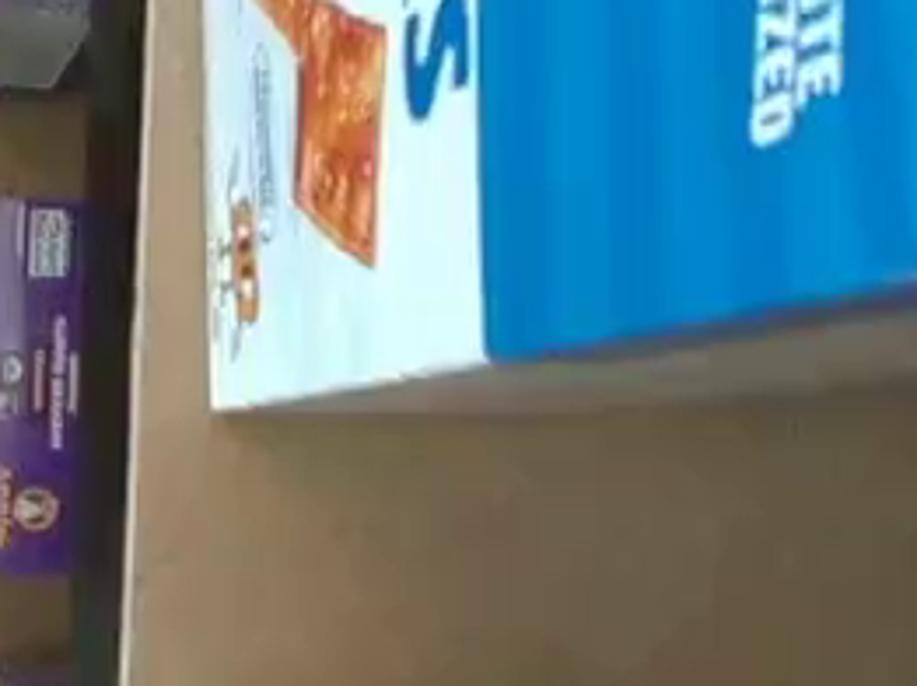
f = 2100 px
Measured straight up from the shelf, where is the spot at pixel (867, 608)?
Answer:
0.0 cm.
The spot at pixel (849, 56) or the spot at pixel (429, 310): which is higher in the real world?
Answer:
The spot at pixel (849, 56).
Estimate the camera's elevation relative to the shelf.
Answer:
31.8 cm.
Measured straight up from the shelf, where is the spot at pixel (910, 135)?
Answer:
20.8 cm.
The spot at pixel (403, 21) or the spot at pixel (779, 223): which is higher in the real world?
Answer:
The spot at pixel (779, 223).
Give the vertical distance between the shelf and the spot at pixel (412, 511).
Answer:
0.0 cm.
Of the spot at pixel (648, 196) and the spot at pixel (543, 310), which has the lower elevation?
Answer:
The spot at pixel (543, 310).
